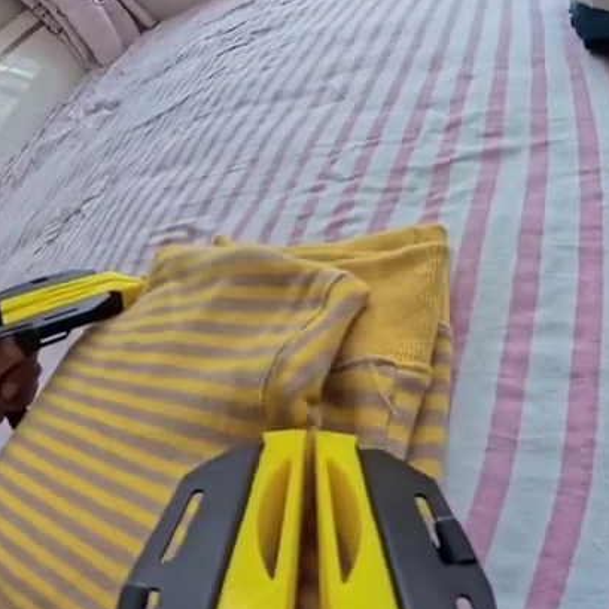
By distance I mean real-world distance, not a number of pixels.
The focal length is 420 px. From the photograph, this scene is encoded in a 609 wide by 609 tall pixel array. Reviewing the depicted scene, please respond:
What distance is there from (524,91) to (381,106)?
17.7 centimetres

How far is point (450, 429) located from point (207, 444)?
0.160 metres

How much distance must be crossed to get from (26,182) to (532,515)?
2.061m

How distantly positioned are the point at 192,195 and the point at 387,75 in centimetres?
33.2

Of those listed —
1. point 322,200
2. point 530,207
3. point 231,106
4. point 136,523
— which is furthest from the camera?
point 231,106

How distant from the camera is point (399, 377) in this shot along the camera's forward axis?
0.239 metres

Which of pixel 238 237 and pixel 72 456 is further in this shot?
pixel 238 237

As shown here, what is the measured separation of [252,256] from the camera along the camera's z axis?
33.5 centimetres

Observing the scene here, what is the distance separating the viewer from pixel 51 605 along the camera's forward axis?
209 millimetres

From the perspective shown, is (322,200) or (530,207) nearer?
(530,207)

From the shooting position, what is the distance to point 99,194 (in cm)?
92.8

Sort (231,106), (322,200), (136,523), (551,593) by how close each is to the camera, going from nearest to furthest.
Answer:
(551,593), (136,523), (322,200), (231,106)

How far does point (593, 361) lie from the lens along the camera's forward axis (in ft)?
0.728

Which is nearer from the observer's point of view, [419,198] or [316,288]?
[316,288]

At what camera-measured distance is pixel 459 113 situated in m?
0.445

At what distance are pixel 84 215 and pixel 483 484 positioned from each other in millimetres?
975

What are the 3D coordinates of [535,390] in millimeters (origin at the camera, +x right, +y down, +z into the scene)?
(143, 46, 231)

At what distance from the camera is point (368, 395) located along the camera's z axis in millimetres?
237

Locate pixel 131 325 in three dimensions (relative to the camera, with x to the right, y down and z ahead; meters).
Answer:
(-0.176, 0.014, 0.411)

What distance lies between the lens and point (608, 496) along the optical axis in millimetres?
172

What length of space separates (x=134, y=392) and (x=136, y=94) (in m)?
1.412

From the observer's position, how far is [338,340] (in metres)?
0.259

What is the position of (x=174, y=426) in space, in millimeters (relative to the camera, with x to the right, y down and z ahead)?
(-96, 85, 288)
